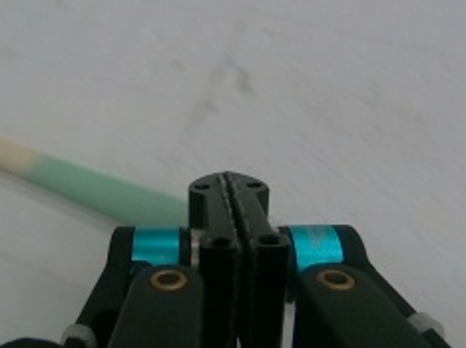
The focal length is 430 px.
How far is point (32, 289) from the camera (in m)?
0.117
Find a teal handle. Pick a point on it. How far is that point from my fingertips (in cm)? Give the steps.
Where the fingertips would meet: at (213, 219), depth ≈ 11.2 cm
Teal handle: at (136, 205), depth ≈ 13.0 cm
Forward = object depth − fingertip depth = 13.0 − 11.2 = 1.8 cm
Right of the fingertips ≈ -2.2 cm
Down from the fingertips ≈ -0.3 cm
Total distance = √(forward² + right² + down²) = √(1.8² + (-2.2)² + (-0.3)²) = 2.9 cm
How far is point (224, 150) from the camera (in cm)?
14.0
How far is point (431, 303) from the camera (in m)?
0.113
